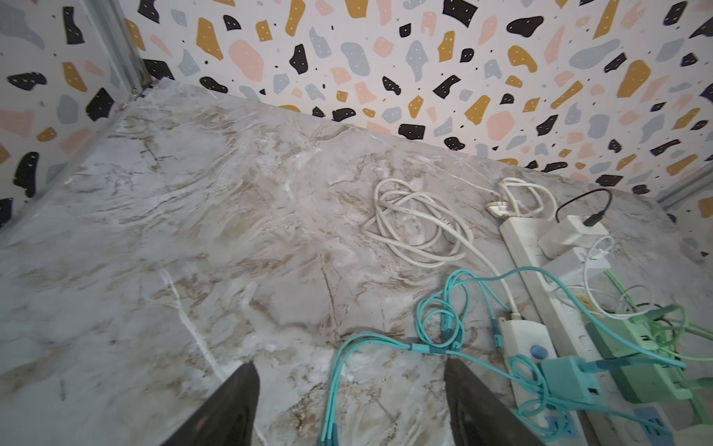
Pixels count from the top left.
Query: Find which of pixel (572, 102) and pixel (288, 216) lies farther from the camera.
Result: pixel (572, 102)
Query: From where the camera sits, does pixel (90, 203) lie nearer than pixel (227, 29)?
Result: yes
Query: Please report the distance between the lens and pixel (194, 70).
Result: 45.2 cm
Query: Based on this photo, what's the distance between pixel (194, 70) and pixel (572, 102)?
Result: 70.0 cm
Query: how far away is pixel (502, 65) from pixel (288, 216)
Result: 43.6 cm
